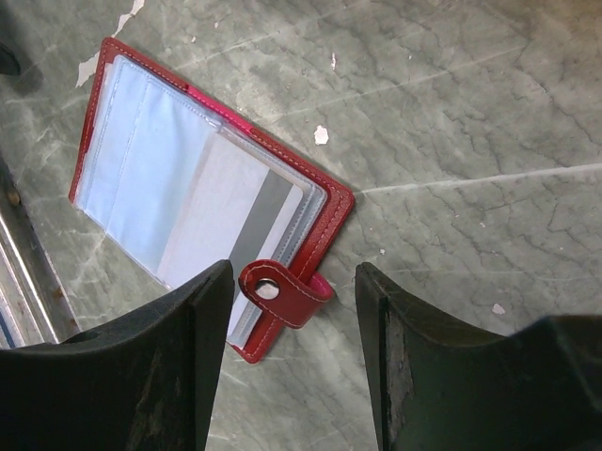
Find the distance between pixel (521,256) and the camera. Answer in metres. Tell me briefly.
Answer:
0.131 metres.
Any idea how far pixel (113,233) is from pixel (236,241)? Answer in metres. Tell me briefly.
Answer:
Best guess: 0.088 metres.
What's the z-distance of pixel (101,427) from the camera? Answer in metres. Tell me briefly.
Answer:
Pixel (101,427) sits about 0.059 metres away.
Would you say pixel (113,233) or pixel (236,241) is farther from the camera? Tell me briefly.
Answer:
Pixel (113,233) sits farther back.
